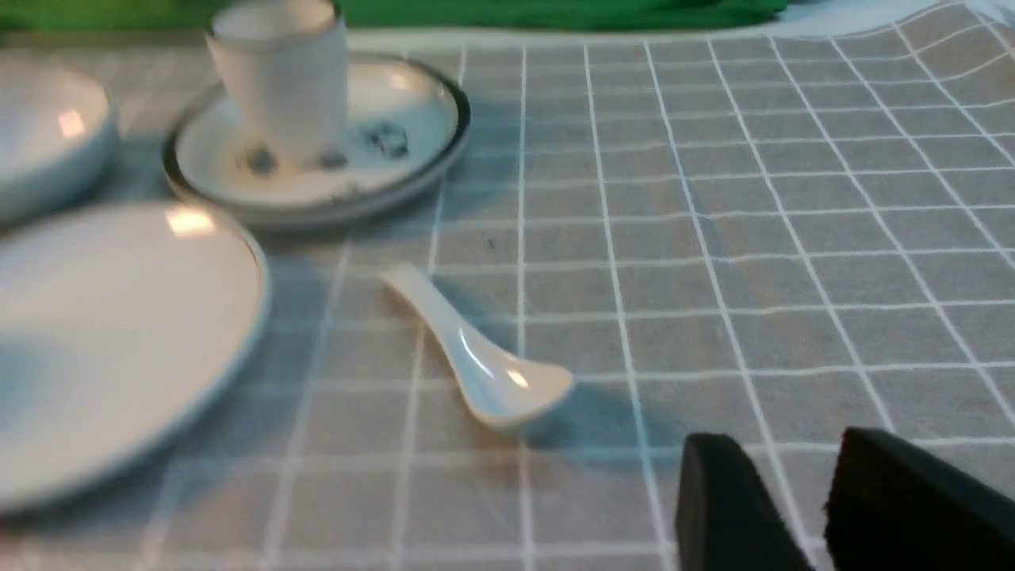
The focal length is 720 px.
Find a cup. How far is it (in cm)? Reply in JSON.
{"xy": [276, 40], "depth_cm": 38.5}
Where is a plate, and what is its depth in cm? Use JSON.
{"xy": [135, 284], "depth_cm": 37.2}
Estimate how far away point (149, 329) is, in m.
0.349
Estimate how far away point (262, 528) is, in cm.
27.6
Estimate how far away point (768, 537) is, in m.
0.082
